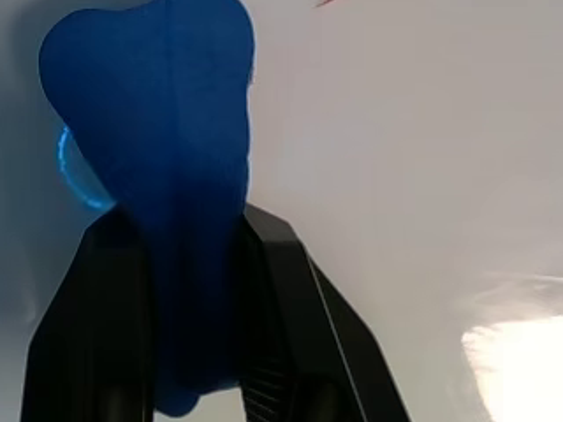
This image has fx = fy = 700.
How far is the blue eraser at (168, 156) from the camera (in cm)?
13.0
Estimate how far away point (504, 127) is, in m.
0.150
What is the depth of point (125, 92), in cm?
12.7
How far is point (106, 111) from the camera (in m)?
0.126
